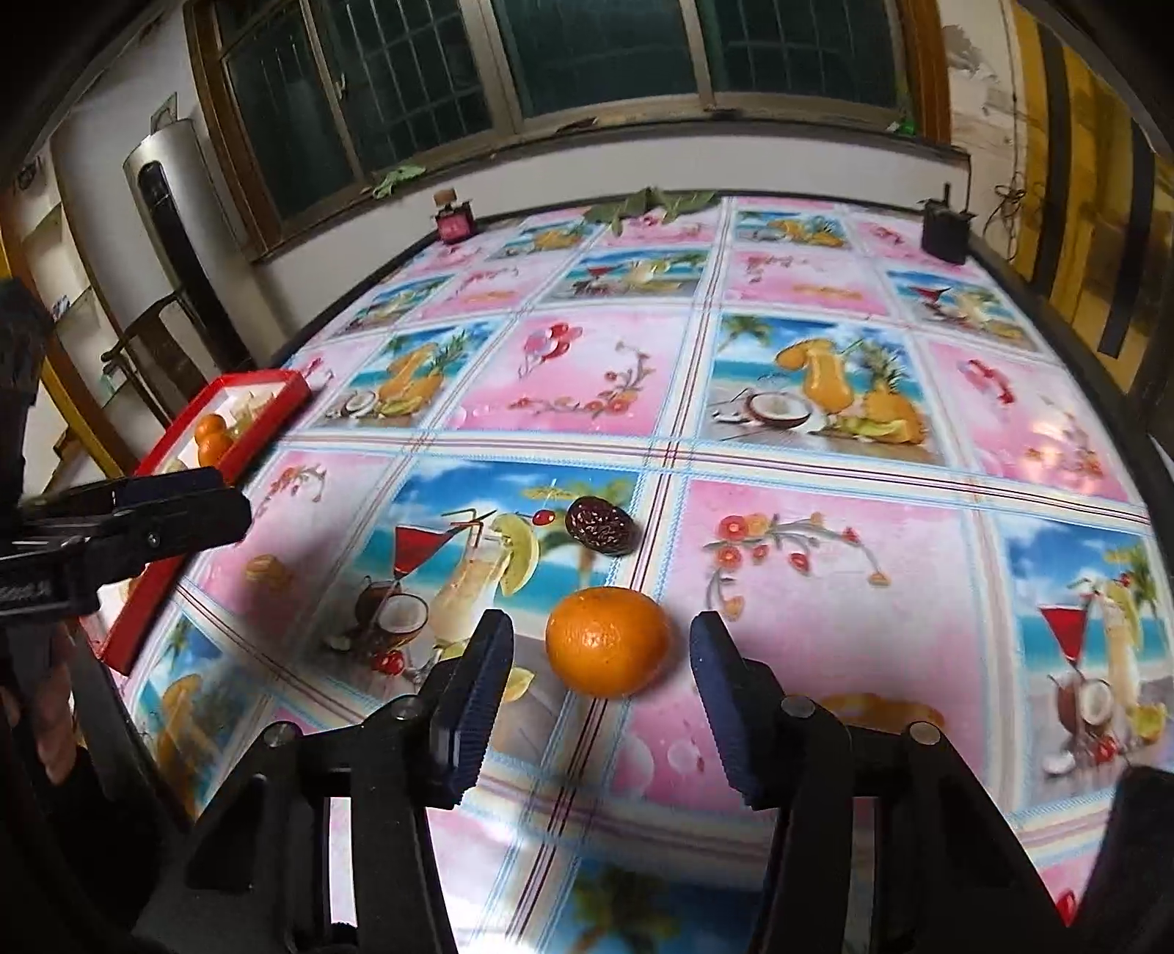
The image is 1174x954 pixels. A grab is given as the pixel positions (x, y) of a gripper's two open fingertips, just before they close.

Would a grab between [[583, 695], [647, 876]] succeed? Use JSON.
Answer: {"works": false, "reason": "finger_hits_object"}

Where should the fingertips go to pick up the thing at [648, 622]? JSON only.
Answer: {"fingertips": [[529, 691], [695, 614]]}

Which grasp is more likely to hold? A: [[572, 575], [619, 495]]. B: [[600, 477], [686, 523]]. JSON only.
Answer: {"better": "A", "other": "misses"}

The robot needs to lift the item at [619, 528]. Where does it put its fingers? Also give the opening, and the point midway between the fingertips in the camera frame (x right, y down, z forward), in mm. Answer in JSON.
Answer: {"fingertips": [[566, 572], [633, 501]], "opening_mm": 41, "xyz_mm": [1, 12, 177]}

